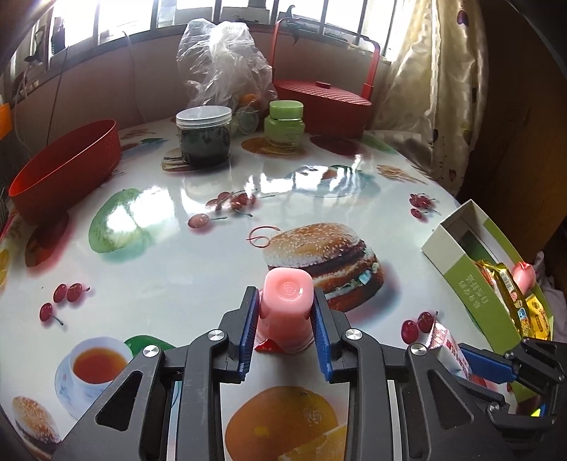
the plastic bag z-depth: 24.0 cm
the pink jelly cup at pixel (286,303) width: 2.4 cm
